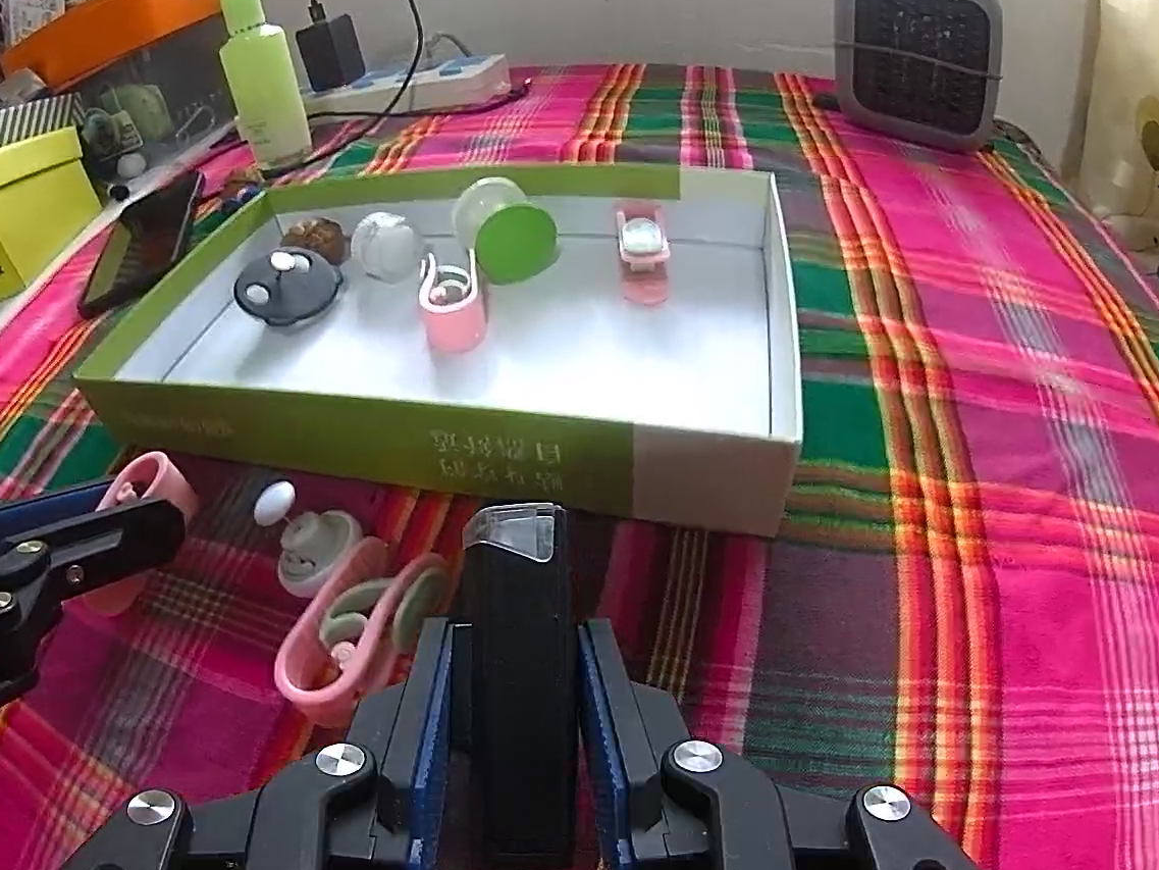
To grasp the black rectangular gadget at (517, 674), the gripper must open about 18 millimeters.
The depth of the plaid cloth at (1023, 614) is 121 millimeters.
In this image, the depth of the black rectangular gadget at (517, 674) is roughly 103 millimeters.
